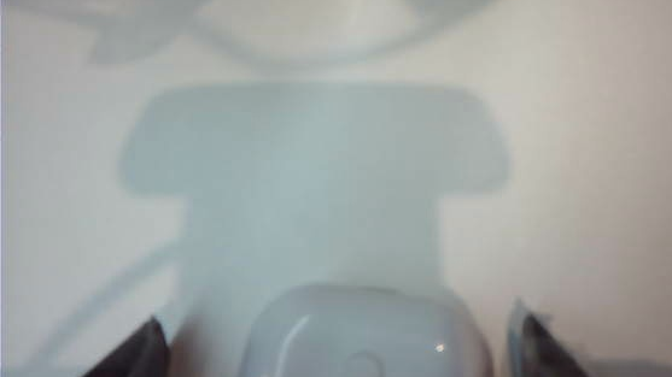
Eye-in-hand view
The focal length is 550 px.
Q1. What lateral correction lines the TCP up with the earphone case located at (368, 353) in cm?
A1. 0.5 cm to the right

